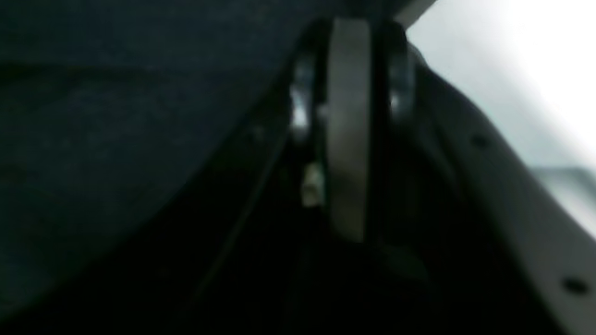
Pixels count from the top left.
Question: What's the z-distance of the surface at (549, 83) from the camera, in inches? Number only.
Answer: 4.2

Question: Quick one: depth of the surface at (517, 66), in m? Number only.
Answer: 0.107

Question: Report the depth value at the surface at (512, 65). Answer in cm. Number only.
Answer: 10.7

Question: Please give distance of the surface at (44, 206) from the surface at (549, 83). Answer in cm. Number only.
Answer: 13.5

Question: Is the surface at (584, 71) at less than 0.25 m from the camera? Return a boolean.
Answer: True

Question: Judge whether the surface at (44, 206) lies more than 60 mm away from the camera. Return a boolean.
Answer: True

